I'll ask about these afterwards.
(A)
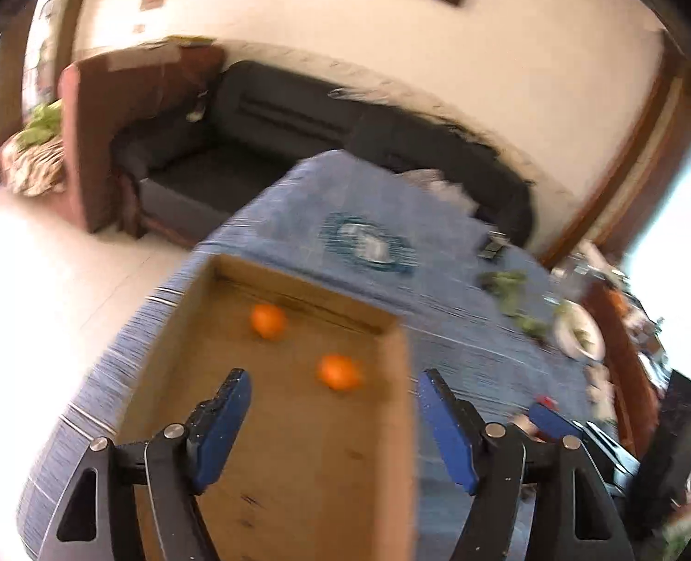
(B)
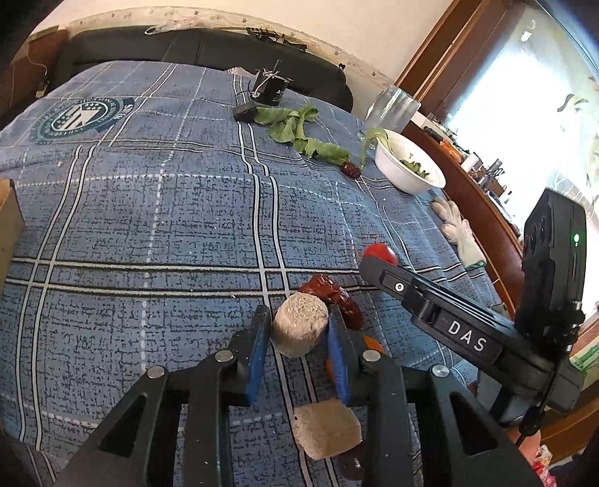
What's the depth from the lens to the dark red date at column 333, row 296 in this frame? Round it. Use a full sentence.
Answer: Along the camera's viewing axis, the dark red date at column 333, row 296 is 13 cm out.
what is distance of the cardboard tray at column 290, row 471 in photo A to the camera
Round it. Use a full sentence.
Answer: The estimated depth of the cardboard tray at column 290, row 471 in photo A from the camera is 17 cm.
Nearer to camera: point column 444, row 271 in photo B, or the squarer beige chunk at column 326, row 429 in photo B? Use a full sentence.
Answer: Measured from the camera, the closer of point column 444, row 271 in photo B and the squarer beige chunk at column 326, row 429 in photo B is the squarer beige chunk at column 326, row 429 in photo B.
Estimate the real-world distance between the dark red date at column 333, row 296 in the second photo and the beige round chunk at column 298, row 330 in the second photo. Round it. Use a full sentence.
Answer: The 3D distance between the dark red date at column 333, row 296 in the second photo and the beige round chunk at column 298, row 330 in the second photo comes to 3 cm.
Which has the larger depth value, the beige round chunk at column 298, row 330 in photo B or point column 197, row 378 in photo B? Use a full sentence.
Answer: Comparing how far the beige round chunk at column 298, row 330 in photo B and point column 197, row 378 in photo B are from the camera, the farther is the beige round chunk at column 298, row 330 in photo B.
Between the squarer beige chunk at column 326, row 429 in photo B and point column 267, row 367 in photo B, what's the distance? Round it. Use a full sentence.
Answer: The squarer beige chunk at column 326, row 429 in photo B and point column 267, row 367 in photo B are 5 cm apart.
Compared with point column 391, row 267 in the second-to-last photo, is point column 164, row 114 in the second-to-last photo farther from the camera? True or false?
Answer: True
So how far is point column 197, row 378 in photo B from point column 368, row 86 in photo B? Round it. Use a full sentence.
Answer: Going straight from point column 197, row 378 in photo B to point column 368, row 86 in photo B covers 168 cm.
